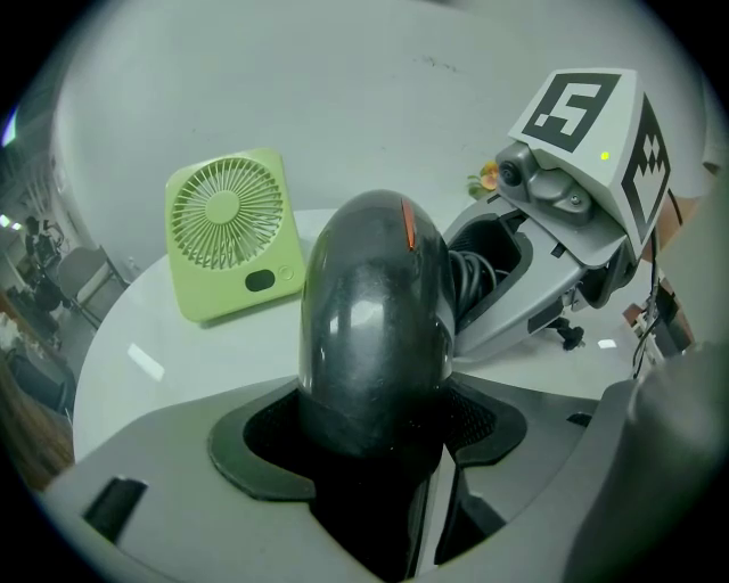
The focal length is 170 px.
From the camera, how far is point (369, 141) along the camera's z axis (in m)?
0.28

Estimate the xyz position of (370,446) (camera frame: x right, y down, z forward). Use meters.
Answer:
(0.002, 0.077, 0.068)

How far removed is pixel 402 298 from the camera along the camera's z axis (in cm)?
7.6

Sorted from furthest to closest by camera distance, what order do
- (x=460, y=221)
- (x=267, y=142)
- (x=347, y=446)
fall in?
(x=267, y=142), (x=460, y=221), (x=347, y=446)

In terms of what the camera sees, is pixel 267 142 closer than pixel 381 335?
No

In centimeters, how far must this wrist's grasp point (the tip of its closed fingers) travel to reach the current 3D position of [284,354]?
8.0

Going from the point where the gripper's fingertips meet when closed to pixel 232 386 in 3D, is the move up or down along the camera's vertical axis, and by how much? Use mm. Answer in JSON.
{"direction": "down", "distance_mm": 23}

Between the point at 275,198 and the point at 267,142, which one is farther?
the point at 267,142

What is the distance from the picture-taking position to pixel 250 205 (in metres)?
0.14

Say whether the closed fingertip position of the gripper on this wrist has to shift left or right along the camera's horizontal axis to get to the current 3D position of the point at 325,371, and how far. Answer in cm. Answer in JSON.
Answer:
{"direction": "left", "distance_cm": 2.8}

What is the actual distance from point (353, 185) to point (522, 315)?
0.38 metres

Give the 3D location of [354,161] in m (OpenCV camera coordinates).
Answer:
(-0.025, -0.270, 0.305)

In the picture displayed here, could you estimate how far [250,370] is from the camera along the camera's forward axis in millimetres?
118

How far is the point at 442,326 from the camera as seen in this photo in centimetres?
8.4

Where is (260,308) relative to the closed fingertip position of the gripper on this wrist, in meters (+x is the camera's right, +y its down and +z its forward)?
(-0.117, -0.037, 0.049)

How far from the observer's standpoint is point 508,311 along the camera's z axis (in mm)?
75

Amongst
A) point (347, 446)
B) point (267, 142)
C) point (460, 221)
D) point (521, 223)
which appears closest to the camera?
point (347, 446)

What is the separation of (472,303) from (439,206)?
340 mm

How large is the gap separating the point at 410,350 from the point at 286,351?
0.359 ft

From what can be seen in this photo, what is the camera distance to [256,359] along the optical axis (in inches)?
4.94

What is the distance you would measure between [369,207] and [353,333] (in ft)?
0.23

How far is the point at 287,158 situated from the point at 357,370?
1.427 ft

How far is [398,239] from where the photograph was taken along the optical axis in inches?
3.31

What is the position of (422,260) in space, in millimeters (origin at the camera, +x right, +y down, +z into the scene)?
(28, -16, 84)

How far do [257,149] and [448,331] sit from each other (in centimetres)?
24.1

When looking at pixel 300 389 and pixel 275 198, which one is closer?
pixel 300 389

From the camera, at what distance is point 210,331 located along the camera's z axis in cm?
13.4
